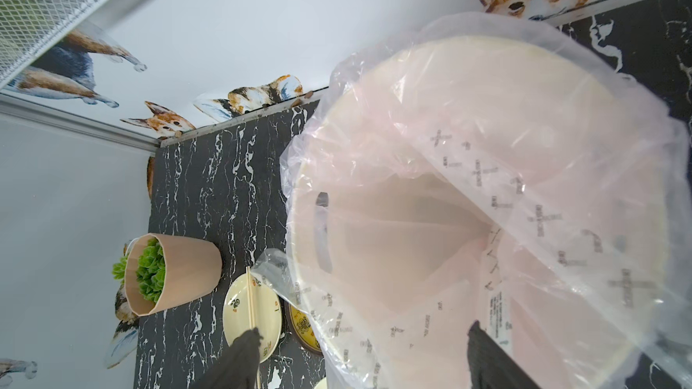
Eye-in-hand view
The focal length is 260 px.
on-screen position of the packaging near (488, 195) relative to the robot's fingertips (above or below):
Above.
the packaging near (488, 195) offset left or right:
Right by 7 centimeters.
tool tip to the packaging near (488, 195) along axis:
7 centimeters.
